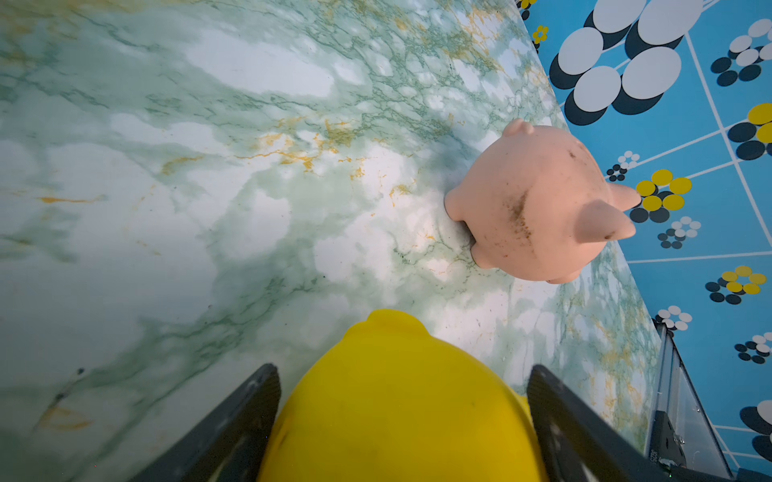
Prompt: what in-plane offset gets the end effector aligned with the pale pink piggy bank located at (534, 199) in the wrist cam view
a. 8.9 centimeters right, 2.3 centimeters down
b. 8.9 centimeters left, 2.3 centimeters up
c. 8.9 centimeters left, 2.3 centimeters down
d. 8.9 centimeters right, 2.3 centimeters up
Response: d.

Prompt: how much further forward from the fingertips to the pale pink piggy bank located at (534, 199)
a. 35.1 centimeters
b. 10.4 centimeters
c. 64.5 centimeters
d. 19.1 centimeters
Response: b.

